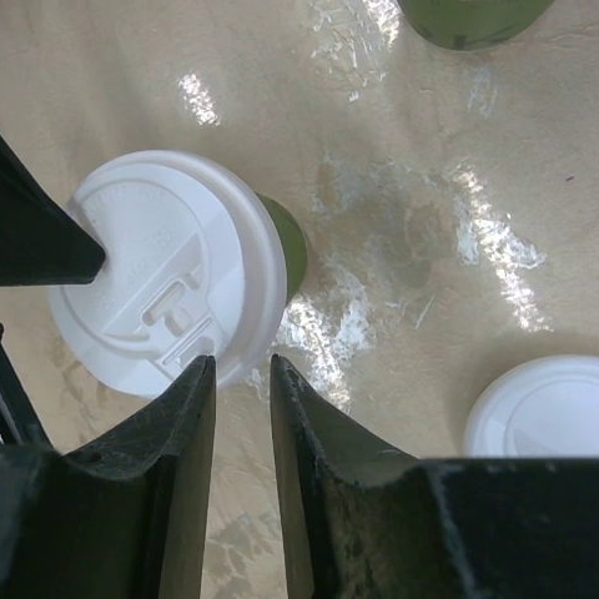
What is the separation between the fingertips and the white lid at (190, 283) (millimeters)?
32 millimeters.
